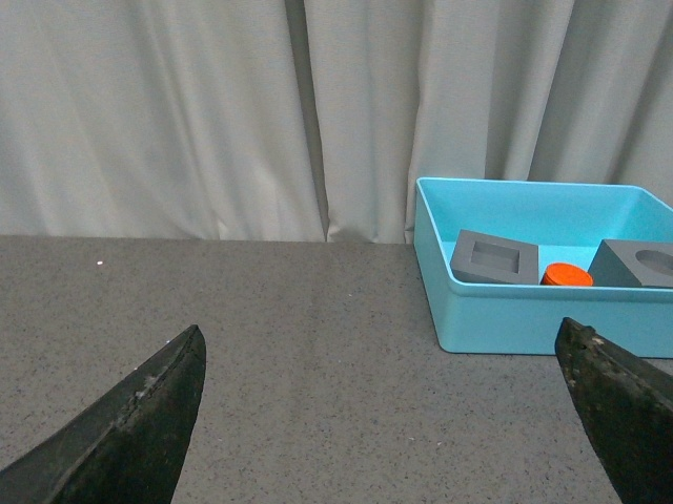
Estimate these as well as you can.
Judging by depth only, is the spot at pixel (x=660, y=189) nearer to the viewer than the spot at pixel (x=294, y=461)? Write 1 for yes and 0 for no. 0
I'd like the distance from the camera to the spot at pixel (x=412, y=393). Roughly 41.1 cm.
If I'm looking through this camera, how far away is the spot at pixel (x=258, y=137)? Its depth is about 55.7 cm.
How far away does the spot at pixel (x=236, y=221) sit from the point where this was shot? The spot at pixel (x=236, y=221) sits about 62.5 cm away.
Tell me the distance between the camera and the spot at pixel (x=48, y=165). It's about 57.2 cm away.
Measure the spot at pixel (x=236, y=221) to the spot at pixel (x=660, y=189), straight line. It comes to 63.4 cm.
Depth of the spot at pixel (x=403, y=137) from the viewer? Maybe 56.5 cm.
